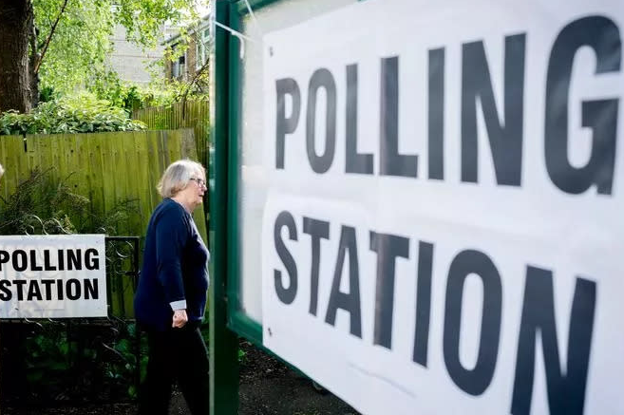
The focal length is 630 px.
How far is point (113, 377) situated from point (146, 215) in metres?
2.18

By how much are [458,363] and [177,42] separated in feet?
57.7

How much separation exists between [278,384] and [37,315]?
2.02m

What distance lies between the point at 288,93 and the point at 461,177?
0.66 meters

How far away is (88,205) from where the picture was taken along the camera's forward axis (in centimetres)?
668

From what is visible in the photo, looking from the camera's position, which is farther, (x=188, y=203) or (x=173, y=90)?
(x=173, y=90)

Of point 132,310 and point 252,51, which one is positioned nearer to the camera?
point 252,51

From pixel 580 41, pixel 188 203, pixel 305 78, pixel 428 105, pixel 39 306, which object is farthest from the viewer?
pixel 39 306

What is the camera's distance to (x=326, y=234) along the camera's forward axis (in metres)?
1.52

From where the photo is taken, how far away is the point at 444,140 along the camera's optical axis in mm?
1181

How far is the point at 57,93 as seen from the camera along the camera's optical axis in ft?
74.5

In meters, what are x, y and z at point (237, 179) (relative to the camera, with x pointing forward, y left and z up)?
(2.03, 0.24, 0.09)

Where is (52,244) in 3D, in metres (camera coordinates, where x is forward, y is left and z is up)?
(4.73, 1.98, -0.28)

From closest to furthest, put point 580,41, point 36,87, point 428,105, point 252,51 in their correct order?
point 580,41
point 428,105
point 252,51
point 36,87

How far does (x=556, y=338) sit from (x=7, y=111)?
9087 mm

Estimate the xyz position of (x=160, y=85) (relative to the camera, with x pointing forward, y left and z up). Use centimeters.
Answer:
(2000, 482, 388)

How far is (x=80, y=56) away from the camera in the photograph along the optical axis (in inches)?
774

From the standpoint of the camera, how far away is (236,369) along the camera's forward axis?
89.1 inches

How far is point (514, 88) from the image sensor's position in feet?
3.43

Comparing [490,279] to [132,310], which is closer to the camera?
[490,279]

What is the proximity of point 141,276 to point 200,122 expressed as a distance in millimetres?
4684

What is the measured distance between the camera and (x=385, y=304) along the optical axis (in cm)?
134

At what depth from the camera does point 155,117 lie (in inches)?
440
